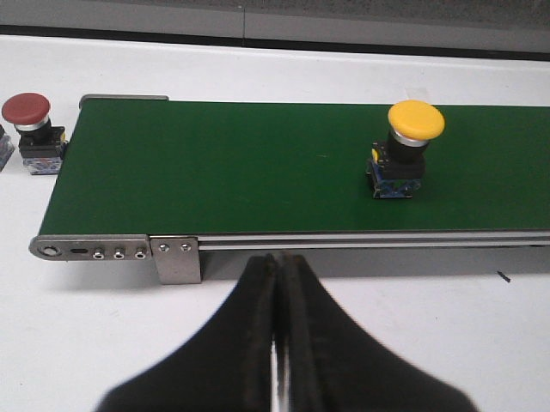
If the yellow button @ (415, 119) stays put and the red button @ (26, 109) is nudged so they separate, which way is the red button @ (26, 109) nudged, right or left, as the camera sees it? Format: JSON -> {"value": "left"}
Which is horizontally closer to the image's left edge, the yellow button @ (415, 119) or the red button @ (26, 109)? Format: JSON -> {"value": "the red button"}
